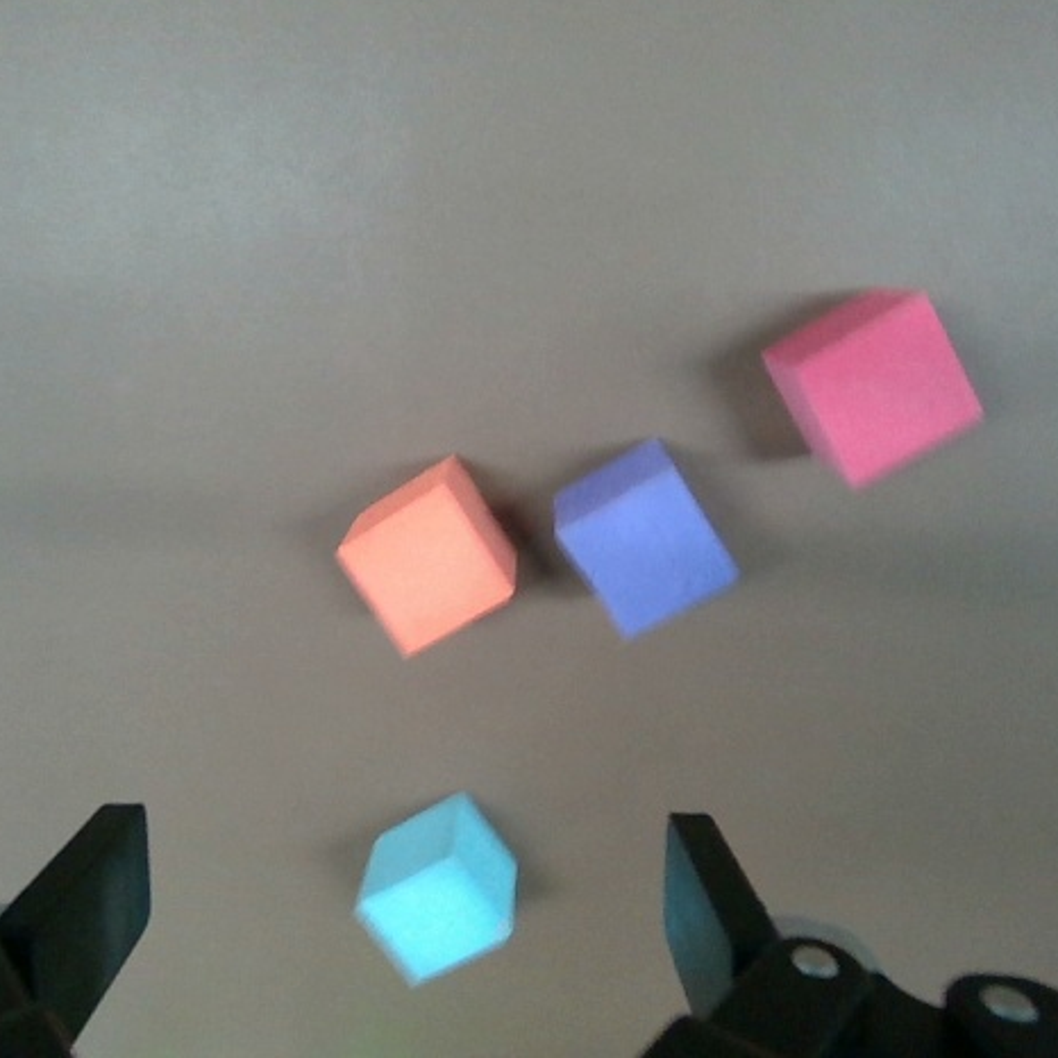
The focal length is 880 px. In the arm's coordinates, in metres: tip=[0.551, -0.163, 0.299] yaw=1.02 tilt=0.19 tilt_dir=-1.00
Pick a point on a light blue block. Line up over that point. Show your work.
Light blue block: pixel (437, 886)
Where the gripper would land: (491, 490)
Gap right in the picture ≈ -0.029 m
Gap up in the picture ≈ -0.202 m
Picture right, in the arm's axes = (cos(yaw), sin(yaw)) = (cos(1.02), sin(1.02)) = (0.523, 0.852)
Picture up, in the arm's axes = (-sin(yaw), cos(yaw)) = (-0.852, 0.523)
Move = gap right × picture right + gap up × picture up = -0.029 × (0.523, 0.852) + (-0.202) × (-0.852, 0.523) = (0.157, -0.130) m
Target = tip + move = (0.551, -0.163) + (0.157, -0.130) = (0.708, -0.293) m
Distance to move = √(0.157² + (-0.130)²) = 0.204 m
Lined up before moving (within 0.02 m)? 0.204 ≥ 0.02, so no
